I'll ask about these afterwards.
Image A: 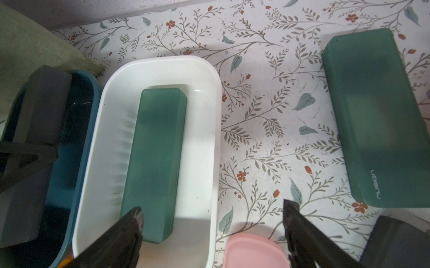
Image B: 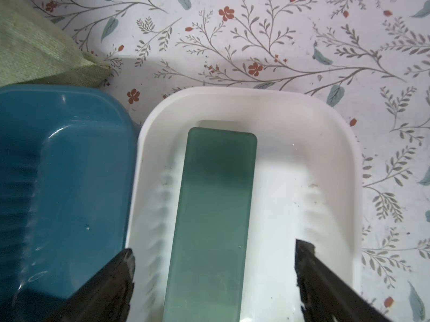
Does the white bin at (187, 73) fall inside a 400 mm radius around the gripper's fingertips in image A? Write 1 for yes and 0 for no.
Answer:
1
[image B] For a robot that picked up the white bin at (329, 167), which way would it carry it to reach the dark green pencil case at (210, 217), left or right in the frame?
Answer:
Left.
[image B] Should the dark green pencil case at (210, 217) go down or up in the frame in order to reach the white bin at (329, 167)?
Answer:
Up.
